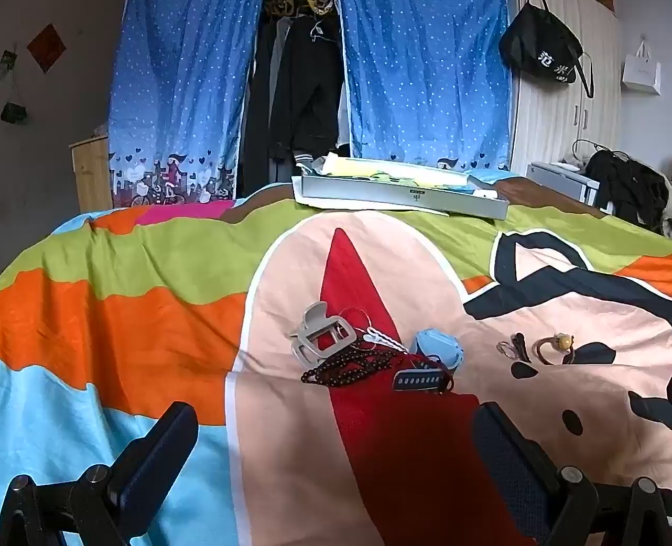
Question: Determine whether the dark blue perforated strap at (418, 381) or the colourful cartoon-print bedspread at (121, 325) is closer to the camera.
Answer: The dark blue perforated strap.

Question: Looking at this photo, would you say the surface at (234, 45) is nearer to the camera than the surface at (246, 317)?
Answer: Nope.

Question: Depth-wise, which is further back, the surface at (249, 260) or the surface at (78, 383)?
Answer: The surface at (249, 260).

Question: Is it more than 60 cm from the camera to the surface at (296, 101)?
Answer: Yep.

